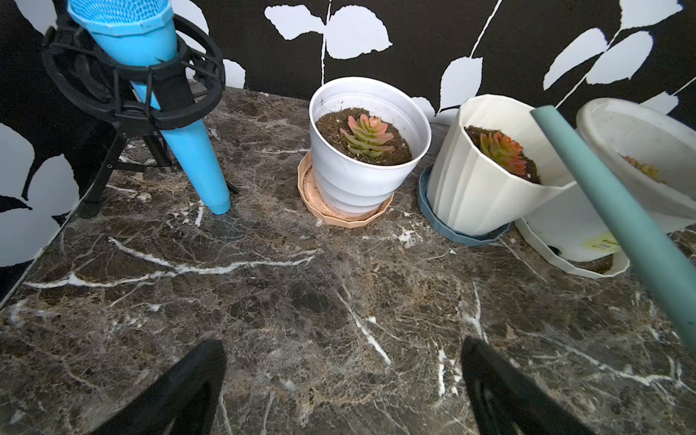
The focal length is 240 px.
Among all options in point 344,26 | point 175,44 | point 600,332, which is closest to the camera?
point 175,44

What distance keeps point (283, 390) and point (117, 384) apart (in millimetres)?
138

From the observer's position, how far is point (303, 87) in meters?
0.45

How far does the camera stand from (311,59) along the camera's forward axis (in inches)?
16.45

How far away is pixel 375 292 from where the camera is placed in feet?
0.91

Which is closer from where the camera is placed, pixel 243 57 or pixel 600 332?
pixel 600 332

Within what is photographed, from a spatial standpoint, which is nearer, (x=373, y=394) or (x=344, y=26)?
(x=373, y=394)

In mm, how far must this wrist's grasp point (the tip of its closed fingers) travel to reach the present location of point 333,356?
165

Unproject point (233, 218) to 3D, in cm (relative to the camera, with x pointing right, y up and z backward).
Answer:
(-13.3, -0.8, -30.1)

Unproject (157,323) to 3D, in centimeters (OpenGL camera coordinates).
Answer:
(-17.5, -10.1, -23.2)

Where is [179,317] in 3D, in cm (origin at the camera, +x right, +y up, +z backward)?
(-15.7, -9.7, -23.8)

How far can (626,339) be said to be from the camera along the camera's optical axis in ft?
0.95

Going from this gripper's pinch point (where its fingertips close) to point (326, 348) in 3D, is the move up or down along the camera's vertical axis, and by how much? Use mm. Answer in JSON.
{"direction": "down", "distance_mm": 77}

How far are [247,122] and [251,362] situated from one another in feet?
1.05

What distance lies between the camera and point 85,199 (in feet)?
0.88

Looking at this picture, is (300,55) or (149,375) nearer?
(149,375)

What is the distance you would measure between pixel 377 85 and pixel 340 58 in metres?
0.16

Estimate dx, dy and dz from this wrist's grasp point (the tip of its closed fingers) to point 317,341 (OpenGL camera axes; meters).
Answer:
(-0.025, -0.071, -0.148)

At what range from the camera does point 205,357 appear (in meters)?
0.08

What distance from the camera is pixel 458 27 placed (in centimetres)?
37.4

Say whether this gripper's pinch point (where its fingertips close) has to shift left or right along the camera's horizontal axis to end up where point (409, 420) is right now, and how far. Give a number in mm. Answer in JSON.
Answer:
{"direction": "right", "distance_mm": 61}

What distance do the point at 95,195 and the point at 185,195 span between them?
0.08 m

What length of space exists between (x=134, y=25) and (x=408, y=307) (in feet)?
1.00

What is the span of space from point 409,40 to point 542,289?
388 millimetres

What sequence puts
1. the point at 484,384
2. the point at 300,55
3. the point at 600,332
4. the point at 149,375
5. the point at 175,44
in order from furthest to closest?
the point at 300,55, the point at 600,332, the point at 149,375, the point at 175,44, the point at 484,384

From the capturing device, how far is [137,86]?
15.5 centimetres

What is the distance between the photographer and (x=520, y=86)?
1.427ft
